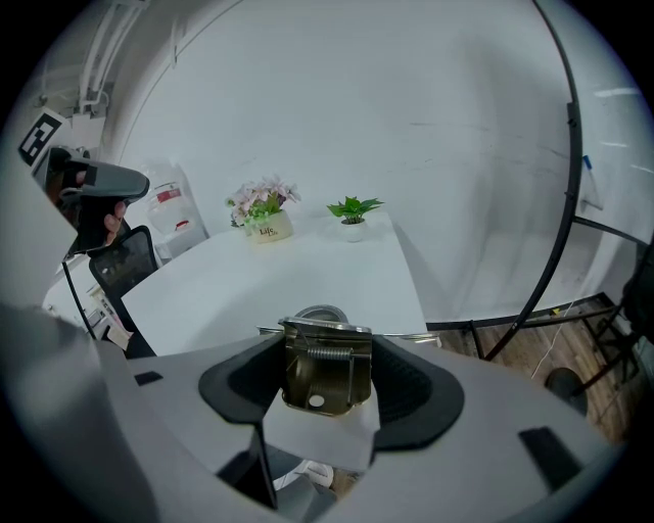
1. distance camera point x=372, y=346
About 9.5 cm from the camera.
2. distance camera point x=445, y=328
About 79.2 cm from the camera.
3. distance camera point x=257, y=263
About 33.7 cm from the camera.
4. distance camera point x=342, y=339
About 9.7 cm from the camera.
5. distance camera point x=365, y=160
About 50.1 cm from the camera.
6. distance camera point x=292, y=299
About 20.9 cm from the camera.
